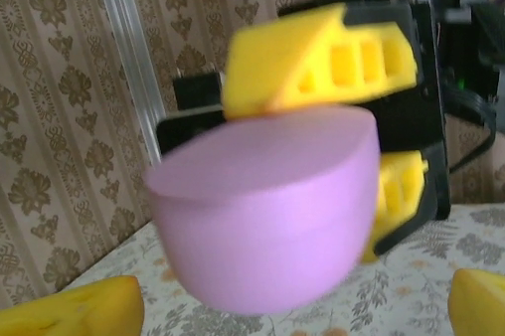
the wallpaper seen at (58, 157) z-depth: 63.0 centimeters
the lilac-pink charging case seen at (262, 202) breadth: 3.9 centimeters
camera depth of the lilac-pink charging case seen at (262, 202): 5.6 centimeters
